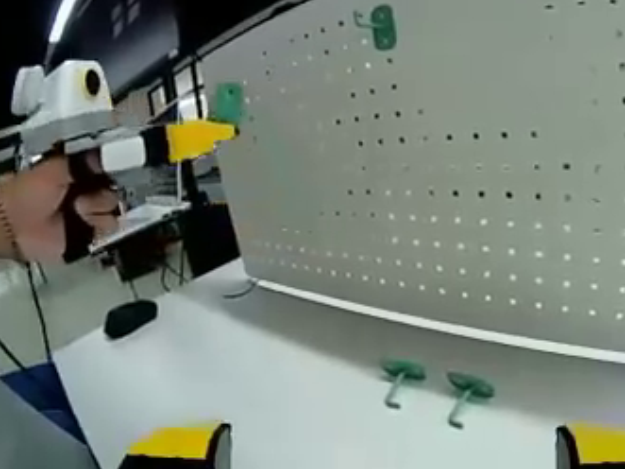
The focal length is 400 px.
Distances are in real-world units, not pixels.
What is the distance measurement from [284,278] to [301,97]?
0.882 ft

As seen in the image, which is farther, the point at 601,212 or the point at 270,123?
the point at 270,123

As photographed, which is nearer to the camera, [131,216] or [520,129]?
[520,129]

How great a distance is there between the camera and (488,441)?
0.246m

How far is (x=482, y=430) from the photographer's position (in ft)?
0.849

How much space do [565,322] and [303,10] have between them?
1.377ft

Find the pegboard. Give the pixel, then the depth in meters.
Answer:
[554,118], 0.256 meters

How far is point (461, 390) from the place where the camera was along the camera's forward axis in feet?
1.015

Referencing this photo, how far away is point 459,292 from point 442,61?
0.222 m

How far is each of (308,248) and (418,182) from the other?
7.84 inches

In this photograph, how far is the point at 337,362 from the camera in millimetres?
401

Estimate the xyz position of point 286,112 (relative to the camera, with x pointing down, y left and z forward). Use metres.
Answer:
(-0.147, 0.035, 0.469)

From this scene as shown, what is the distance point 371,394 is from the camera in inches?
13.35

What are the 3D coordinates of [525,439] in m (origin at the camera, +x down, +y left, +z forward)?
(0.152, -0.150, 0.234)

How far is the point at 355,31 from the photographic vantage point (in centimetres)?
35.9

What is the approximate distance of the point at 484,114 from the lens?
0.979ft

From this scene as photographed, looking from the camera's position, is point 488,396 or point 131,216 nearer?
point 488,396

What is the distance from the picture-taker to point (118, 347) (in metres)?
0.535
